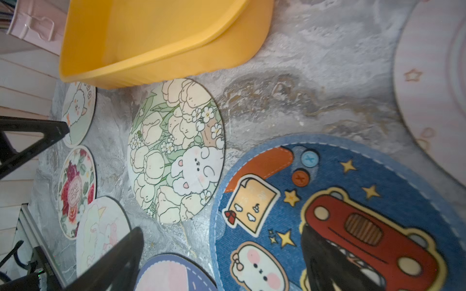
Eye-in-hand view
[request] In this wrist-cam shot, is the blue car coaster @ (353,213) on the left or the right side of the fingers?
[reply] right
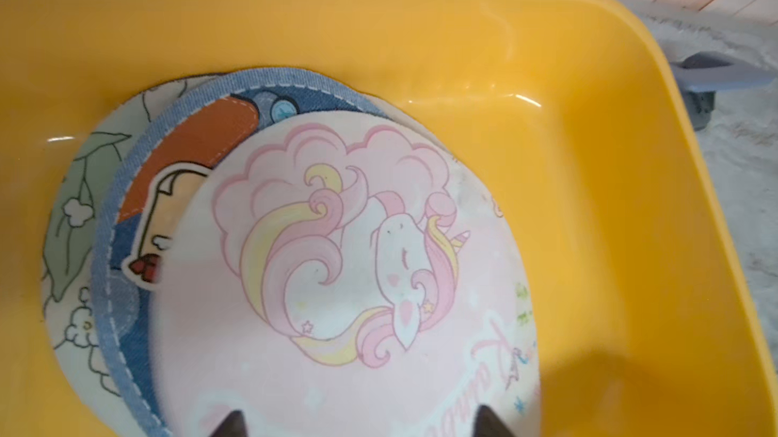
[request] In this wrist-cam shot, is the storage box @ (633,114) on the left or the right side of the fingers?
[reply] right
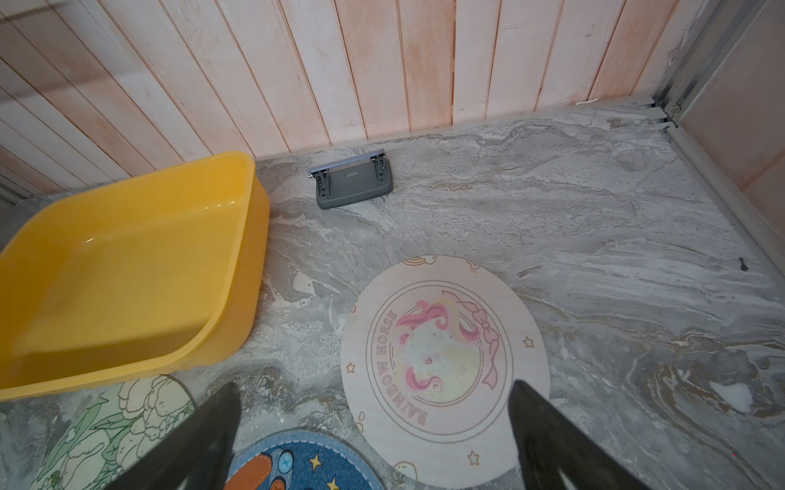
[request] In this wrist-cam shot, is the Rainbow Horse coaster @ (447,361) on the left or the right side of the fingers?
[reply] right
